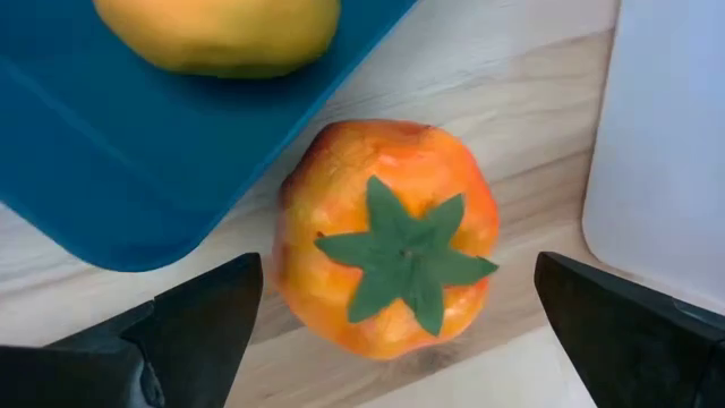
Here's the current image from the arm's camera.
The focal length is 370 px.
Is the orange-red tomato at (403, 152) on the gripper's line, within 14 mm? Answer yes or no.
Answer: No
How far forward must the end effector still travel before its fingertips draw even with the orange-red tomato at (403, 152)? Measure in millimeters.
Answer: About 9 mm
